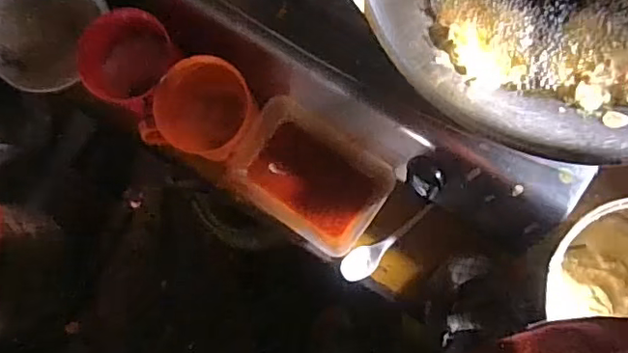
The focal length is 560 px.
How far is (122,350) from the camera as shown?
1.335 meters

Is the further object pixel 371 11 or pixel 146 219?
pixel 146 219

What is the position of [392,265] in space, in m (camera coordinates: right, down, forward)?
(0.095, 0.108, 0.672)

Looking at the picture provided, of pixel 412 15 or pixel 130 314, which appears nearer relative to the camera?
pixel 412 15

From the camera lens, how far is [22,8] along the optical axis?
69.9 centimetres

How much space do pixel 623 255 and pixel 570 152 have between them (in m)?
0.264

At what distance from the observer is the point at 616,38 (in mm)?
525

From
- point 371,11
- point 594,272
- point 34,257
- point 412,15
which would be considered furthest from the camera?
point 34,257

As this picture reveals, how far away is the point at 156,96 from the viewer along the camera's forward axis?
608 mm

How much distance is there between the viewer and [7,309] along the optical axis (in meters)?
1.298

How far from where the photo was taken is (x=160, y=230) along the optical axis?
1375 millimetres

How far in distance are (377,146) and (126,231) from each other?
0.958 m

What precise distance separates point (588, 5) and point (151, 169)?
3.622 feet

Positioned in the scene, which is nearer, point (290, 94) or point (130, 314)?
point (290, 94)

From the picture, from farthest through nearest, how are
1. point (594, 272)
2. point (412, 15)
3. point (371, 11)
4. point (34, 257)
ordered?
point (34, 257)
point (594, 272)
point (412, 15)
point (371, 11)

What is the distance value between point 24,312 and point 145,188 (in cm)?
40.4

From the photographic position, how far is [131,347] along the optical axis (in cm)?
133.5

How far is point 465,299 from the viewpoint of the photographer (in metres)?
0.623

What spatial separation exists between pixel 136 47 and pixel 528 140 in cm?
47.1

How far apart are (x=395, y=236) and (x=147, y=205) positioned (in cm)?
90.3

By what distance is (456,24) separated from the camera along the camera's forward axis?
52.0 centimetres

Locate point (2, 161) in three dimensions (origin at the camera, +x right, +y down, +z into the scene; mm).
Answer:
(-716, -34, 1282)

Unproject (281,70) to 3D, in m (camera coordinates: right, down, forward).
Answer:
(-0.037, -0.121, 0.637)
